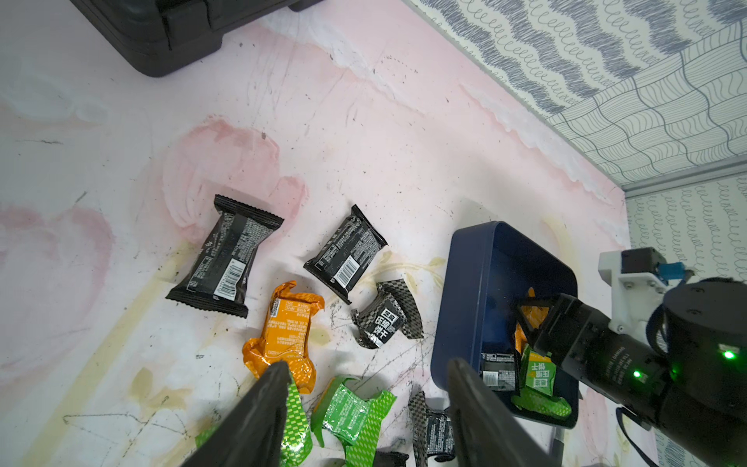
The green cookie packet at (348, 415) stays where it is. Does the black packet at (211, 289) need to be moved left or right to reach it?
right
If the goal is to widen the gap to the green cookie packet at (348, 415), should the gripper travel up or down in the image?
up
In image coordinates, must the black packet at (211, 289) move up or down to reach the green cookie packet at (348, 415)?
down
